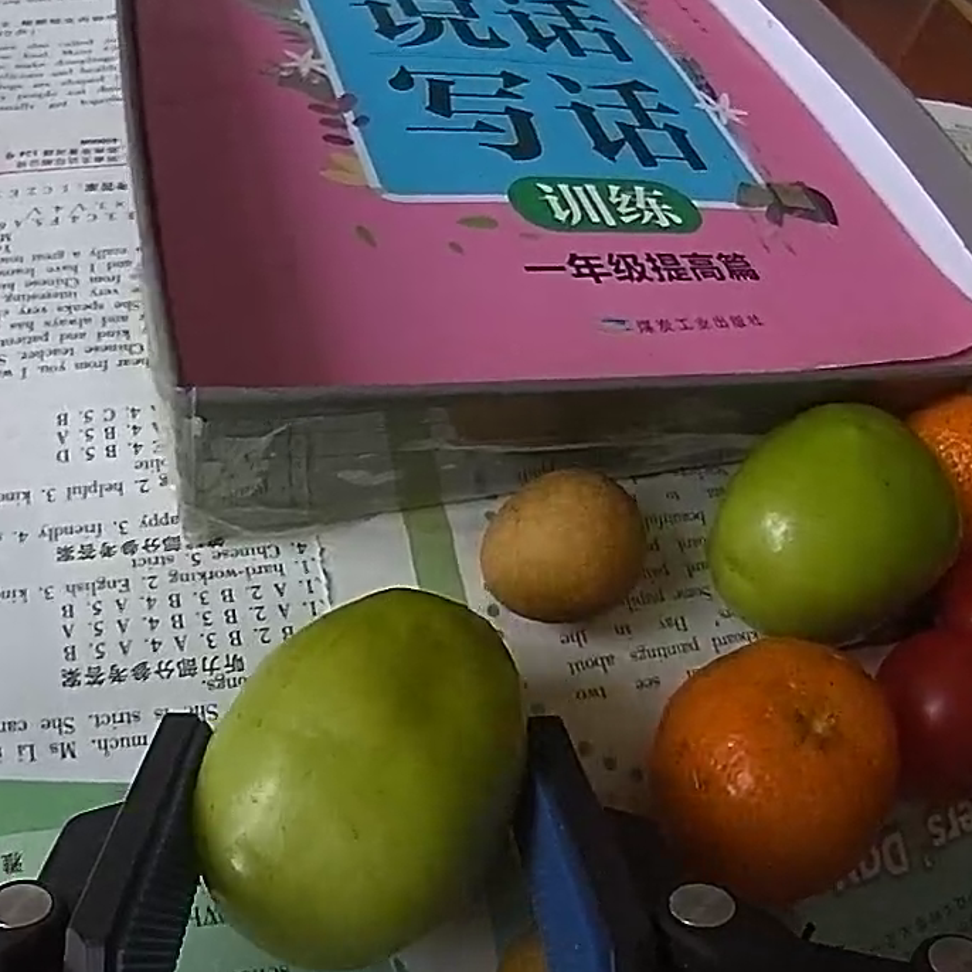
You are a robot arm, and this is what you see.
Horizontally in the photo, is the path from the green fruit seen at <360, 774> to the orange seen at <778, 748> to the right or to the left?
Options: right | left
right
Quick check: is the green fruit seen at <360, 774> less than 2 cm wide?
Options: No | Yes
No
